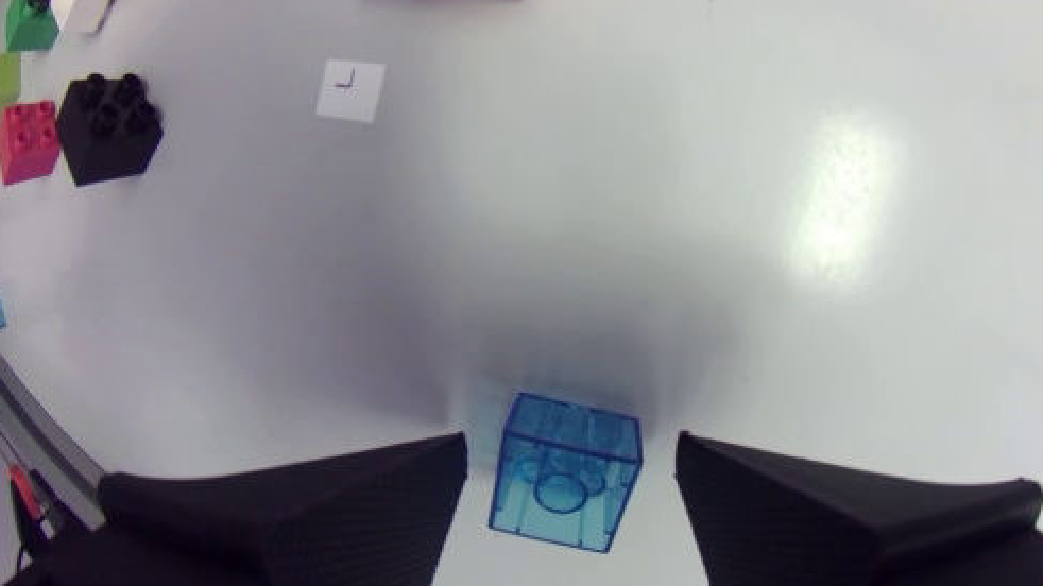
Planning a pinch grasp: is the blue brick at [563, 468] narrower than the 2 centimetres finger gap? Return JSON.
Answer: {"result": false}
What is the depth value of the blue brick at [563, 468]? (in cm) Return JSON.
Answer: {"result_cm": 10.7}
